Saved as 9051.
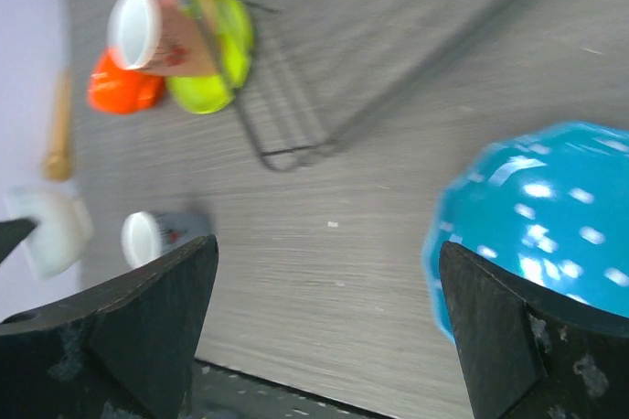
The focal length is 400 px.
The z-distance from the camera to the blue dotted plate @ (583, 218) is 262 mm.
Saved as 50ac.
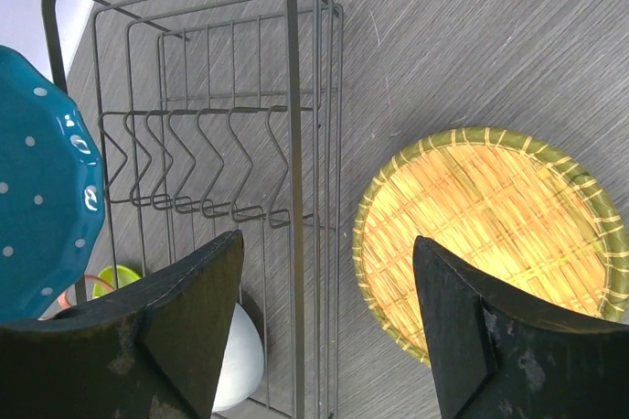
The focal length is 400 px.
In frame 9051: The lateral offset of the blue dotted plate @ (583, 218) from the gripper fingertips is 170 mm to the right.
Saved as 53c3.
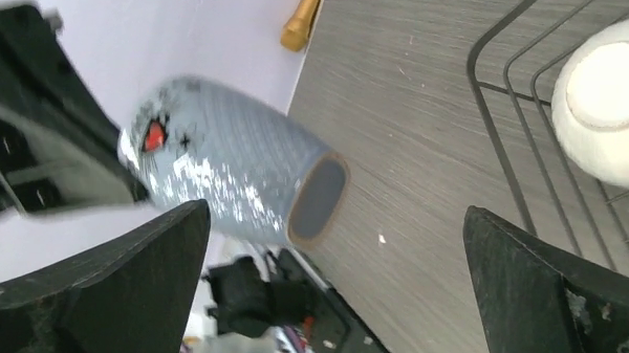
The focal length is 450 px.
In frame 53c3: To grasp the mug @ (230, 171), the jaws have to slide left.
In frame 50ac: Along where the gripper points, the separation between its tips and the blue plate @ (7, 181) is 109 mm.
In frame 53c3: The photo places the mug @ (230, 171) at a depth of 180 mm.
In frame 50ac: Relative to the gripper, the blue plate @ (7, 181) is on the left.
